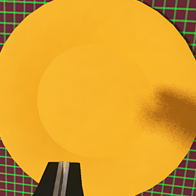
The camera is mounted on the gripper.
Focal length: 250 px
How far apart are the jaw tips and the plate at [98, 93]? I need it in millimeters.
167
